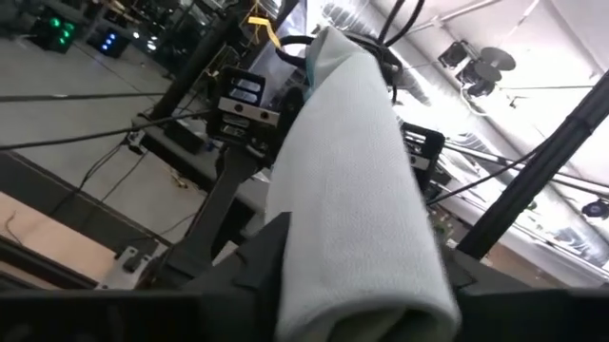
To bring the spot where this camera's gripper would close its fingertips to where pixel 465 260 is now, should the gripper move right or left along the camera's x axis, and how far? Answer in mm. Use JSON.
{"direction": "right", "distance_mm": 26}

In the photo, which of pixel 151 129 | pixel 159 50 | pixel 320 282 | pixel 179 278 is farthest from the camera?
pixel 159 50

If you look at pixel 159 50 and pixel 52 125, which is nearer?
pixel 52 125

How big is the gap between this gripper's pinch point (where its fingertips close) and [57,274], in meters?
0.51

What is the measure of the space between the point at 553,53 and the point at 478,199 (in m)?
2.04

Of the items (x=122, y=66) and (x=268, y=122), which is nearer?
(x=268, y=122)

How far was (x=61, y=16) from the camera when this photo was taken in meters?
3.38

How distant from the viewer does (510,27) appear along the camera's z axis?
289.1 centimetres

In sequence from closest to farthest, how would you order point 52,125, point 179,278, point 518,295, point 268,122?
point 518,295 < point 268,122 < point 179,278 < point 52,125

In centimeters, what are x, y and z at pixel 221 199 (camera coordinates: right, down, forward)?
(-14.7, 4.5, 52.8)

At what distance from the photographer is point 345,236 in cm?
7.1

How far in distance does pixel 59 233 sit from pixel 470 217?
464.0 cm

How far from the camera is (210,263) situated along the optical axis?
1.546 ft

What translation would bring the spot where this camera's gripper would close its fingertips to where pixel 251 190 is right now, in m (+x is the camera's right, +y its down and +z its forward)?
(-0.184, 0.033, 0.862)

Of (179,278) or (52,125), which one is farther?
(52,125)

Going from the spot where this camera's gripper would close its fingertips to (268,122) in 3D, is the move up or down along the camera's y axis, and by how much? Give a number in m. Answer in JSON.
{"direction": "up", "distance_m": 0.061}

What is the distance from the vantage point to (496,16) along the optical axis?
2.91 m

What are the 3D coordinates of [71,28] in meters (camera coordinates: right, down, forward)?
(-2.703, -1.681, 3.501)

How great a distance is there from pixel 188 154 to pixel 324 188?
85.9 cm

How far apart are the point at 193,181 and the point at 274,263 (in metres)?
0.86

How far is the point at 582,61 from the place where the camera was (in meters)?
2.64

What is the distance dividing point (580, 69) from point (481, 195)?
190.9cm

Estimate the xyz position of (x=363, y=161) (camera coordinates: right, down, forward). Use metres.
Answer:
(0.016, -0.004, 0.086)

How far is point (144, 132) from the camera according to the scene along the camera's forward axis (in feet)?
2.88

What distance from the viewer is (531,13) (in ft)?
8.70

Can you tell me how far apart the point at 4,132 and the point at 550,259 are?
5815 mm

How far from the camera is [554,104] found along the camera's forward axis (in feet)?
10.53
